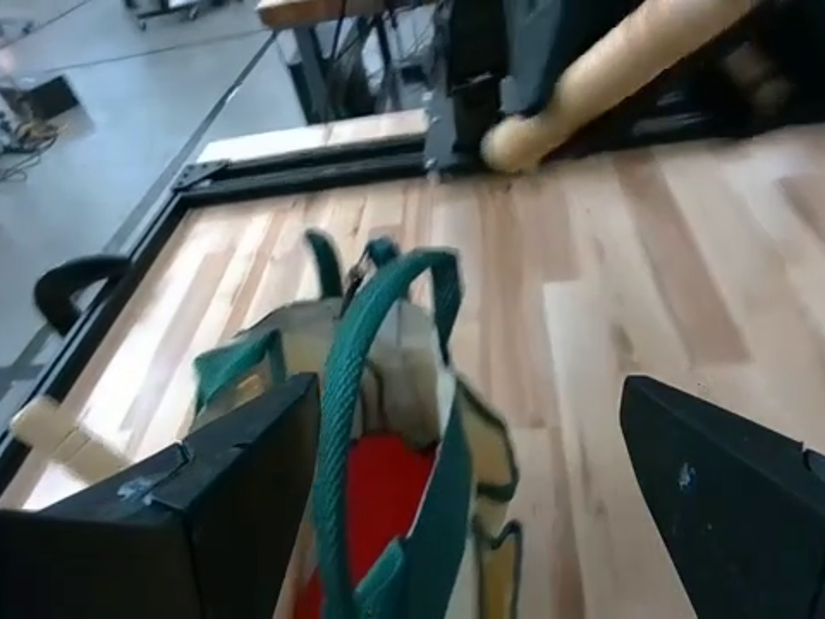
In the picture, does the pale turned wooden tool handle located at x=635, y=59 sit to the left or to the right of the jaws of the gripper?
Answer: right
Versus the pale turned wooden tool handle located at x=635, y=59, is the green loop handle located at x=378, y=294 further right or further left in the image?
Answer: left
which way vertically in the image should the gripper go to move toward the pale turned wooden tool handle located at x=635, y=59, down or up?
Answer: up
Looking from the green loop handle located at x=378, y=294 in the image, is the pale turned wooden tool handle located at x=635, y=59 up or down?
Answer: up
